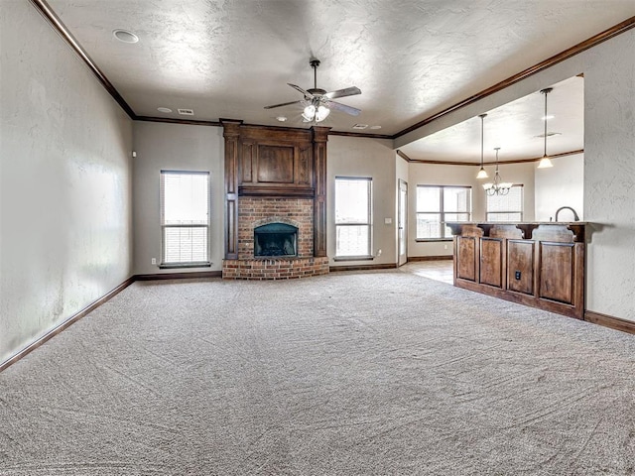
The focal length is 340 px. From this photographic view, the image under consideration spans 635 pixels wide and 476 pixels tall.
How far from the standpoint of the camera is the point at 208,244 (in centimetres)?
668

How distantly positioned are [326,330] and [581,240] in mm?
2984

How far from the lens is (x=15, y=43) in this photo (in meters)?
2.64

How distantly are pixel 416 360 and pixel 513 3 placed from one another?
3238mm

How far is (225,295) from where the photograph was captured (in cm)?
503

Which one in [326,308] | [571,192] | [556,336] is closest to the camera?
[556,336]

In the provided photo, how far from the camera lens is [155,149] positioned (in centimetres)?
636

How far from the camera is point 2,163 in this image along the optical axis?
2.46 metres

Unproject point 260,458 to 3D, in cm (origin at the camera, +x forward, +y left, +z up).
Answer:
(151, 26, -99)

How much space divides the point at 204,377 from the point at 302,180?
5.20 meters

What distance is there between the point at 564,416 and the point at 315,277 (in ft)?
16.6

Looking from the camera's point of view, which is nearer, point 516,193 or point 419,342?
point 419,342

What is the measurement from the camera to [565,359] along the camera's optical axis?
264 centimetres

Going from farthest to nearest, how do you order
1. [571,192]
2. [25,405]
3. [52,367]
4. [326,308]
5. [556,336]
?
[571,192] > [326,308] > [556,336] > [52,367] > [25,405]

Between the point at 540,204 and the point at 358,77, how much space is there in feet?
24.0

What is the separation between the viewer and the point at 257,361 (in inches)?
103

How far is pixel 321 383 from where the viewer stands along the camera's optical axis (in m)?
2.24

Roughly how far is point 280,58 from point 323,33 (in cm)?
74

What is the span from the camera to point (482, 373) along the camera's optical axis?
2.38 m

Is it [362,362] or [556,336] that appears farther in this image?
[556,336]

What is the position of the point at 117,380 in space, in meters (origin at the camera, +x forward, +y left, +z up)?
(2.29, 1.36, -0.97)

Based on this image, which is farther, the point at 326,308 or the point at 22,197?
the point at 326,308

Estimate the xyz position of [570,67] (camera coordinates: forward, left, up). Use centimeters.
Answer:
(385, -289, 194)
